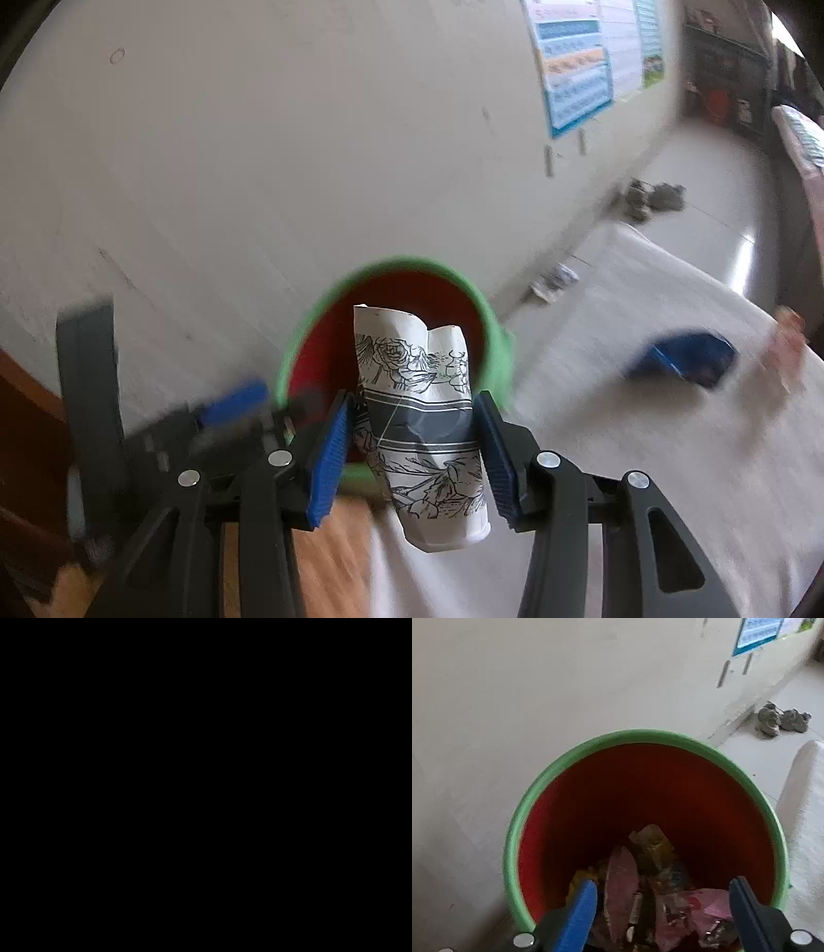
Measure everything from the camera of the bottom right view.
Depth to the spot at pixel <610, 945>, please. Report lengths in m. 0.286
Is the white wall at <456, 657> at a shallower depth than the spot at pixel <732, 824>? Yep
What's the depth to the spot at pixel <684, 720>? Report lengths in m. 0.679
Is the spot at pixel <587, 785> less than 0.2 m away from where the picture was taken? Nope
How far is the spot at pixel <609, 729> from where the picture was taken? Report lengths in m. 0.468
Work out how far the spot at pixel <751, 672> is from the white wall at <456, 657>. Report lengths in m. 0.919
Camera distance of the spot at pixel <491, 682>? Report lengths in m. 0.260
